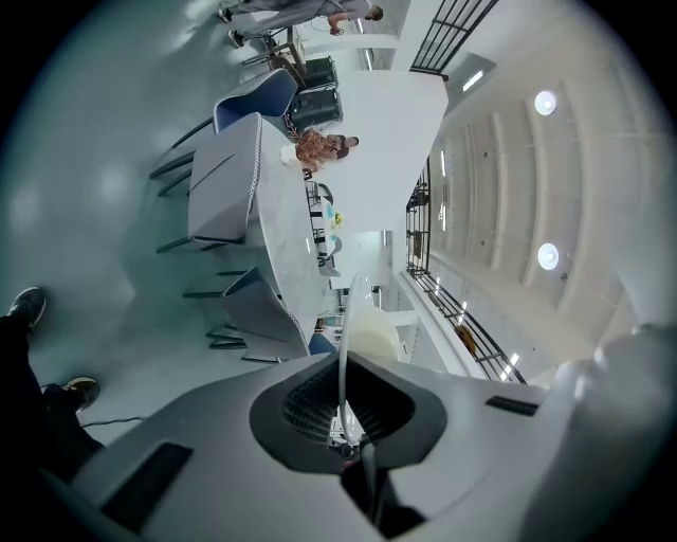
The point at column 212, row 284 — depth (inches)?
Roughly 39.4 inches
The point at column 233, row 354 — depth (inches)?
Roughly 44.1 inches
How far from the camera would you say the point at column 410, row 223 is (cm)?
Roughly 531.9 centimeters
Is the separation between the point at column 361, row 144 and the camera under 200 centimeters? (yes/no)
No
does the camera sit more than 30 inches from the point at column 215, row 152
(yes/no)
No
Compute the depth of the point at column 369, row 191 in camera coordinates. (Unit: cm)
Roughly 328.5 centimeters
